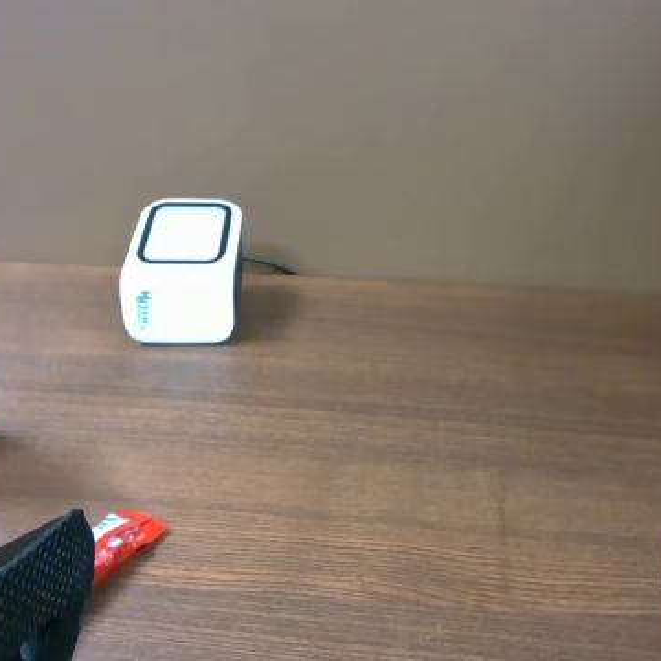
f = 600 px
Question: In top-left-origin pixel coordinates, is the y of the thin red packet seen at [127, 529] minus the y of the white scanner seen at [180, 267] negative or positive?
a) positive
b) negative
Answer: a

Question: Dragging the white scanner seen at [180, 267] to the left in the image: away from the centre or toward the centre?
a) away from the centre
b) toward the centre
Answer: a

